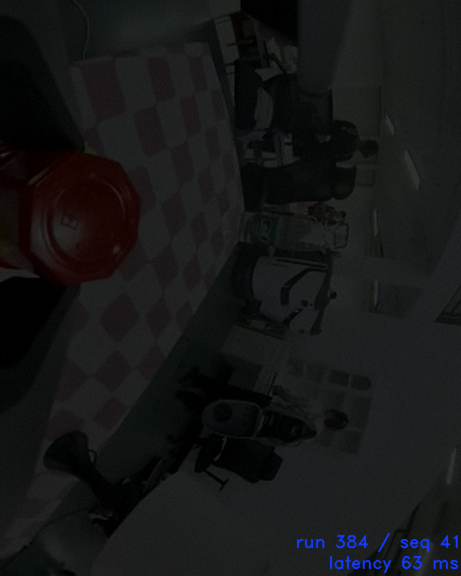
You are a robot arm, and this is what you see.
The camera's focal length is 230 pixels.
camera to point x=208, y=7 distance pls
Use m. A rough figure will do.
1.2

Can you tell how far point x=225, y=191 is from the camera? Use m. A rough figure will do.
0.6

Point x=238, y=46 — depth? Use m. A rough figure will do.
1.5

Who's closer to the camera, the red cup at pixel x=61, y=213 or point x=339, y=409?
red cup at pixel x=61, y=213

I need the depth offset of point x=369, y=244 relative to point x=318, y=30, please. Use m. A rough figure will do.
6.0

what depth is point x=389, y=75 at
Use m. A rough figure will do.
3.7

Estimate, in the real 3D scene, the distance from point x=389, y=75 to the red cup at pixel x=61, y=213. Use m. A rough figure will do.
7.3

